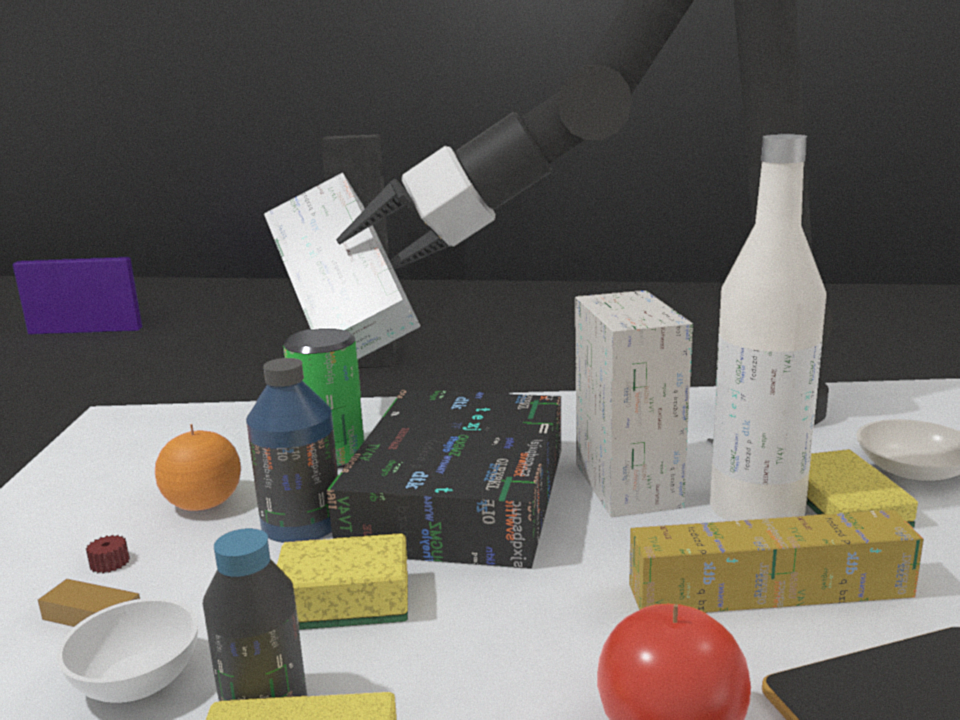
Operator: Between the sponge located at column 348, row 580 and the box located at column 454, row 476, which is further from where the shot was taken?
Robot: Of the box located at column 454, row 476 and the sponge located at column 348, row 580, the more distant from the viewpoint is the box.
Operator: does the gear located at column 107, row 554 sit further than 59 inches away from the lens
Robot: no
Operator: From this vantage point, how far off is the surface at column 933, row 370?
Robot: The camera sees the surface at column 933, row 370 at a depth of 109.7 inches.
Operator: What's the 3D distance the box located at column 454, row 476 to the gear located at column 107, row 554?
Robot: Measured in 3D, the distance from the box located at column 454, row 476 to the gear located at column 107, row 554 is 10.7 inches.
